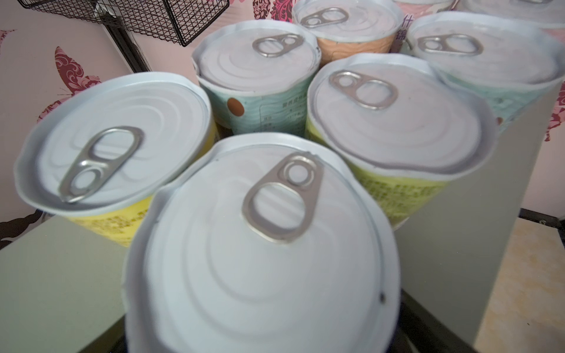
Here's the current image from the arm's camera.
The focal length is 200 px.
[request] Are the gripper and the yellow can near (116, 142) aligned to within 40 millimeters?
[reply] Nope
[request] In the direction the fingers point, how far is the yellow can near (116, 142) ahead of the jaws, in mm? Number only.
[reply] 17
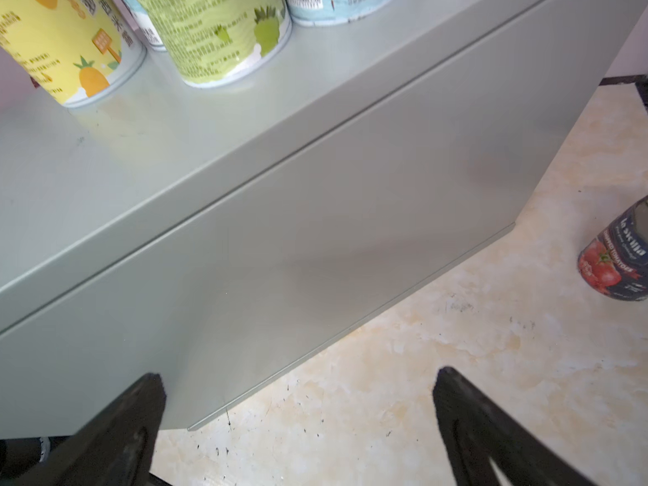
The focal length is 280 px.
[request] In the direction the fingers point, how far is the yellow can near (63, 31) ahead of the jaws, in mm? Number only.
[reply] 133
